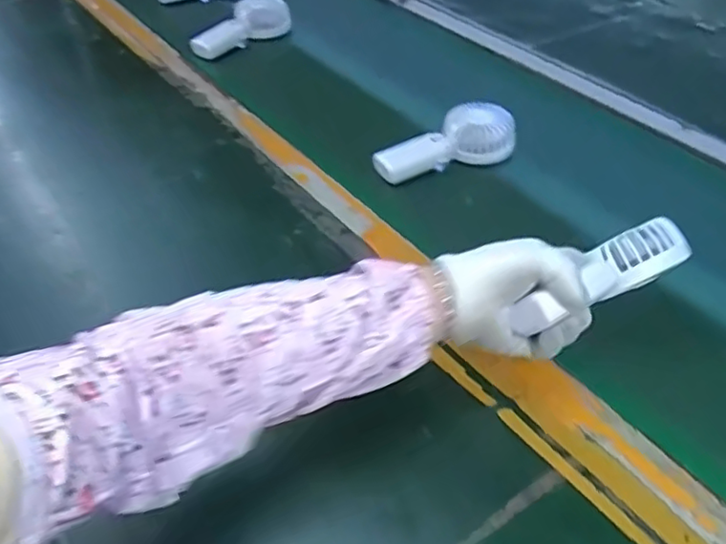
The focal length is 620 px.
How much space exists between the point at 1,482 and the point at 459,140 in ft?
2.02

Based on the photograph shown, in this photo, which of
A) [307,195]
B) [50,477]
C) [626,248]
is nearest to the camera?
[50,477]

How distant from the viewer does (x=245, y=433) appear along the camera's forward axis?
0.39 m

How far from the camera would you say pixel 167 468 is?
362 mm

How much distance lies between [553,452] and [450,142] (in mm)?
412

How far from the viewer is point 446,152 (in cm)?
74.0

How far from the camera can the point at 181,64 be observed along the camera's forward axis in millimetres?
967

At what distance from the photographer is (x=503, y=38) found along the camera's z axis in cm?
101.0

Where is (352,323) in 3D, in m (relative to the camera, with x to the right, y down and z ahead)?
(-0.006, 0.034, 0.412)

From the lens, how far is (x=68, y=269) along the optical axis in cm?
72.2

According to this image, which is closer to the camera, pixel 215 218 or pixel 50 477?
pixel 50 477

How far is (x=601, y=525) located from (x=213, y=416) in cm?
27.4

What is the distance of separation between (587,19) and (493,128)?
474 mm

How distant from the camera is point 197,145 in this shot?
0.77 m

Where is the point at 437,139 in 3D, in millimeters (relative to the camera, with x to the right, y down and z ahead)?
(91, -159, 743)

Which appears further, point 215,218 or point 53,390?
point 215,218

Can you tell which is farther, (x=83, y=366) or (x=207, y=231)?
(x=207, y=231)

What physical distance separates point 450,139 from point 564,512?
0.46 metres

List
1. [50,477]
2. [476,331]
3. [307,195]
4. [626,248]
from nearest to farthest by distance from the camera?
[50,477] < [476,331] < [626,248] < [307,195]

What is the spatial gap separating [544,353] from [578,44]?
761 mm

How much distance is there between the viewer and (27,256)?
2.336ft

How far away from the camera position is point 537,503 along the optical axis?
43.0 cm

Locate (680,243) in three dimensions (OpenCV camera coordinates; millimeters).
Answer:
(257, -23, 491)
